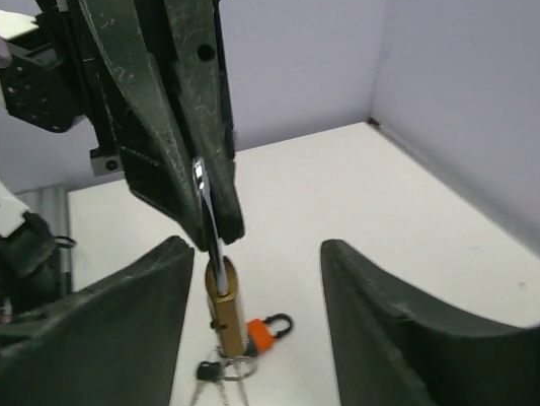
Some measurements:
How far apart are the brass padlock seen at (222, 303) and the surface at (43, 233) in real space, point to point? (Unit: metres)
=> 0.477 m
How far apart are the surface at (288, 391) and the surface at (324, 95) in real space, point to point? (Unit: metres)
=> 0.670 m
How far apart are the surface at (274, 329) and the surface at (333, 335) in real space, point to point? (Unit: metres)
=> 0.443 m
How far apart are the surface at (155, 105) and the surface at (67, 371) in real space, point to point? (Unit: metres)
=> 0.121 m
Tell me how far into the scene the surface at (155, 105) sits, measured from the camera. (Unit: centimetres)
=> 15.8 cm
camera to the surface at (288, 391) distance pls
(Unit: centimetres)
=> 48.4 cm
